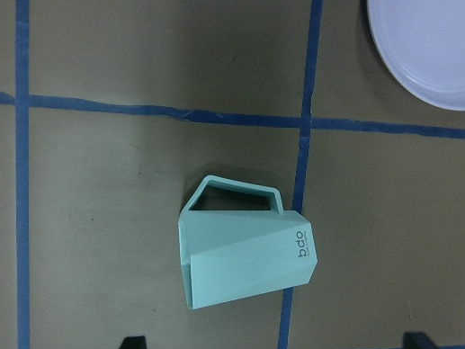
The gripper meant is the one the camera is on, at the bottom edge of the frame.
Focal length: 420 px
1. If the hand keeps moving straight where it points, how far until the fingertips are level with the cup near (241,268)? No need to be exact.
roughly 6 inches
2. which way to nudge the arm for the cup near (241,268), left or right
left
